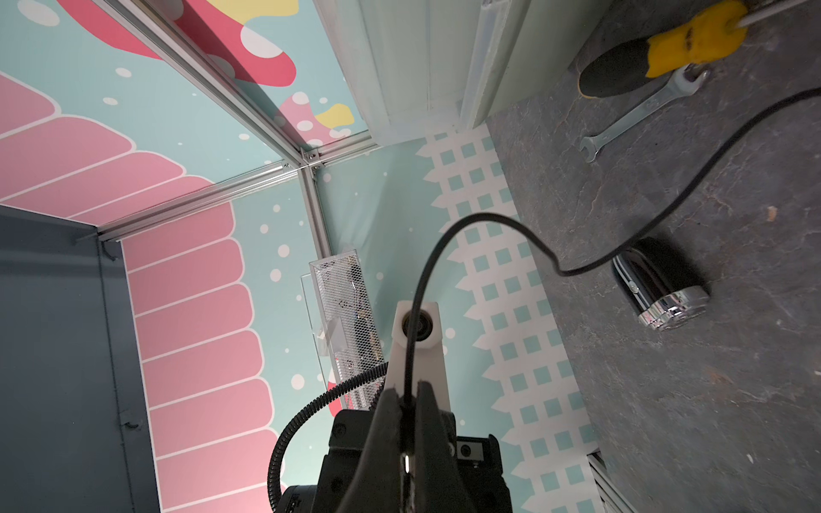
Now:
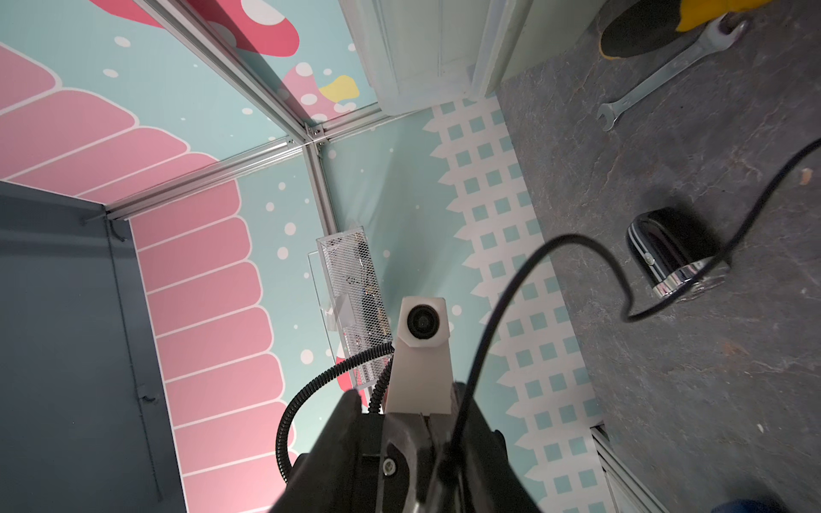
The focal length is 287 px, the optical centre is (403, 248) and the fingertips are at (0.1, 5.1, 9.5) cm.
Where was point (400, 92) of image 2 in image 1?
[390, 123]
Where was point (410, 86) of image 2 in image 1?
[401, 119]
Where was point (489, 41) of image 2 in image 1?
[474, 80]
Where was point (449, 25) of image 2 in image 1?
[436, 64]
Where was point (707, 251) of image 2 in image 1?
[687, 280]
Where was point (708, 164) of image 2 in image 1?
[683, 198]
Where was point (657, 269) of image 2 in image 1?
[641, 298]
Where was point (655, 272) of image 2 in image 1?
[640, 300]
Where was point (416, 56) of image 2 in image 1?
[406, 92]
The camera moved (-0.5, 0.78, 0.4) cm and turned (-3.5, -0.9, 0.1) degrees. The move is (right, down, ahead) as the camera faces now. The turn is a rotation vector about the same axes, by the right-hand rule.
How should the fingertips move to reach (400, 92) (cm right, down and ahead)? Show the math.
Match in image 1: (390, 123)
Lens distortion: small, but non-square pixels can throw off triangulation
Estimated depth ≈ 28.0 cm
Right of the camera ≈ -0.4 cm
Down from the camera ≈ -14.2 cm
Offset = (right, down, depth) − fingertips = (-0.4, -14.2, 28.0) − (0.1, 5.1, 9.5) = (-0.5, -19.3, 18.5) cm
Between the fingers? no
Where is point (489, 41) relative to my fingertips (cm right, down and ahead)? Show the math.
Match in image 1: (474, 80)
Lens distortion: small, but non-square pixels can throw off triangulation
Estimated depth ≈ 22.1 cm
Right of the camera ≈ 6.6 cm
Down from the camera ≈ -14.9 cm
Offset = (right, down, depth) − fingertips = (6.6, -14.9, 22.1) − (0.1, 5.1, 9.5) = (6.5, -20.0, 12.6) cm
Between the fingers? no
